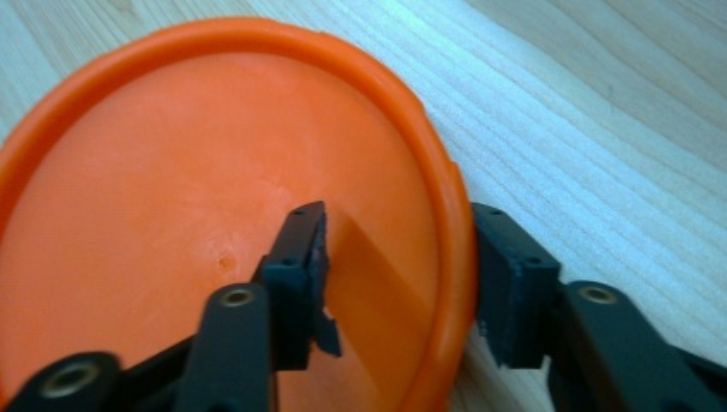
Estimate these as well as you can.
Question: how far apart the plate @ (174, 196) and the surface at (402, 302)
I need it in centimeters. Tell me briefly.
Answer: The plate @ (174, 196) and the surface at (402, 302) are 7.3 centimetres apart.

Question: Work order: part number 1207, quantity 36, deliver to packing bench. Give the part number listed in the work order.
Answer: Part number 1207

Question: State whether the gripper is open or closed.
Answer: The gripper is open, with a gap between its two fingers.

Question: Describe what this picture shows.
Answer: A black two-fingered gripper is positioned around the rim of a round orange plastic object on a light wood-grain surface.

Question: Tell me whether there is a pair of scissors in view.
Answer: No, there isn't.

